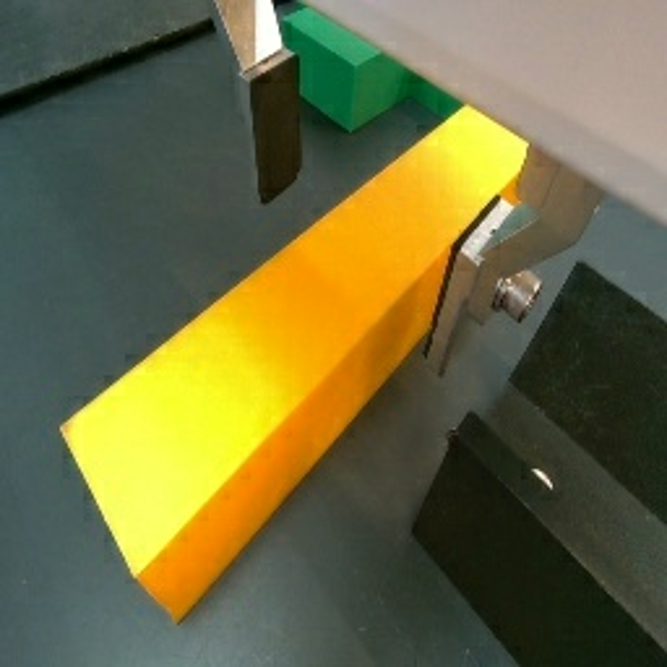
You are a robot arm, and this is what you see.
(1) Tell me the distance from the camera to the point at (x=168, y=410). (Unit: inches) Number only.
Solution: 4.1
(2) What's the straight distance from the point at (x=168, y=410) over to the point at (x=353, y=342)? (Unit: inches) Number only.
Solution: 2.0
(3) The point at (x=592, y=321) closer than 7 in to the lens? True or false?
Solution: True.
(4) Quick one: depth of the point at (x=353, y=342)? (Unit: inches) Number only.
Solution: 4.6
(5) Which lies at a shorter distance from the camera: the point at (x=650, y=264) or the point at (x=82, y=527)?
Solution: point at (x=82, y=527)
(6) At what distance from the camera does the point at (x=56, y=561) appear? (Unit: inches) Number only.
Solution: 4.7
